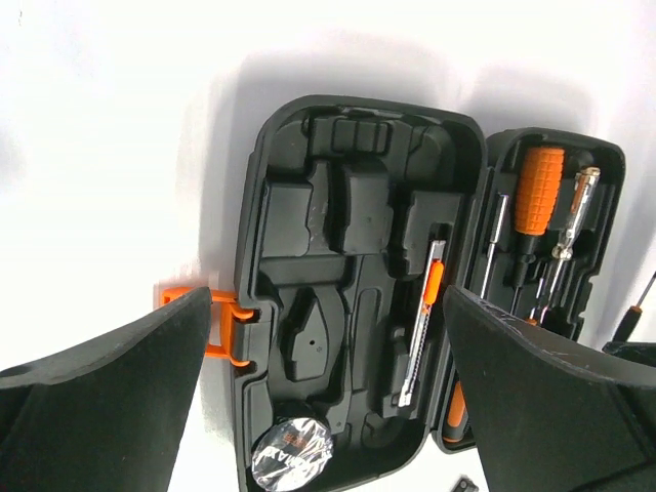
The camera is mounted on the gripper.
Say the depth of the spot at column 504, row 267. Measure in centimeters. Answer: 28.8 cm
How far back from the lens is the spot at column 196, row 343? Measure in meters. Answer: 0.134 m
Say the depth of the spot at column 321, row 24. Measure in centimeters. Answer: 21.2 cm
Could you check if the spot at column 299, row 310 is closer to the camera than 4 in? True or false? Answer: False
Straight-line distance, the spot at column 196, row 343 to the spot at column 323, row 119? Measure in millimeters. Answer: 120 mm
